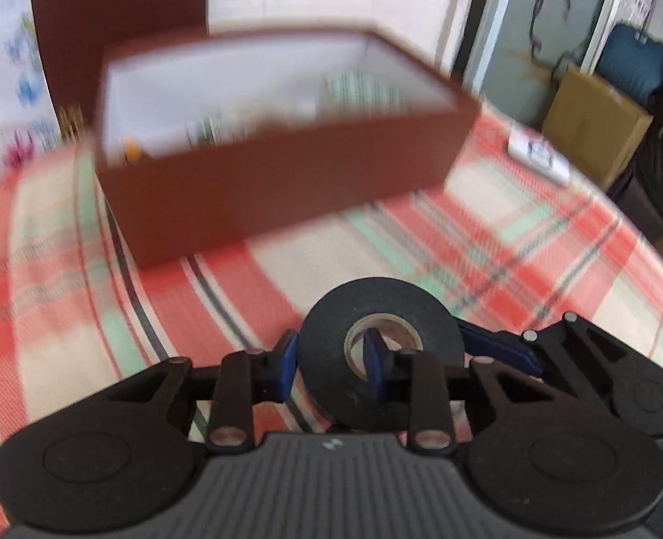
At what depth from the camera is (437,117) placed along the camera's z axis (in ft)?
0.757

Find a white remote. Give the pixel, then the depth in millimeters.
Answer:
[538,158], 383 millimeters

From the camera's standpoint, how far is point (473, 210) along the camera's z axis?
1.050 feet

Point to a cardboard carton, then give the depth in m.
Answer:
(594, 123), 0.825 m

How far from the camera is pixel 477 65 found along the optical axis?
25.34 inches

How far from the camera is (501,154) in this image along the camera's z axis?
395 mm

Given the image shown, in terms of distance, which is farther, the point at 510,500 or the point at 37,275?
the point at 37,275

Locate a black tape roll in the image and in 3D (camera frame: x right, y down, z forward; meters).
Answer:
[413,316], at (0.038, 0.022, 0.159)

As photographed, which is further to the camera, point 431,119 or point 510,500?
point 431,119

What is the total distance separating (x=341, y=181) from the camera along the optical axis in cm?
24.6

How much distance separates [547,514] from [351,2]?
60.1 cm

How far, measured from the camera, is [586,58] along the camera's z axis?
90.9cm

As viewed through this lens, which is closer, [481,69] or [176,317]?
[176,317]

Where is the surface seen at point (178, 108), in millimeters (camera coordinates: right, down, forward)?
(-158, -164, 304)

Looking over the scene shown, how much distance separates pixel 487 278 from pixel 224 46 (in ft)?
1.055

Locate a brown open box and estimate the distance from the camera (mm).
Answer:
(265,188), 214 mm

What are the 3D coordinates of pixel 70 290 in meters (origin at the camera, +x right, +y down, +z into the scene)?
(-0.192, 0.018, 0.202)

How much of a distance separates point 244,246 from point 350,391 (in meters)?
0.151

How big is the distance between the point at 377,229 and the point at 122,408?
9.51 inches

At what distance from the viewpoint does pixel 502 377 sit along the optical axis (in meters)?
0.083

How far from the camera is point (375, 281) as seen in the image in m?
0.168
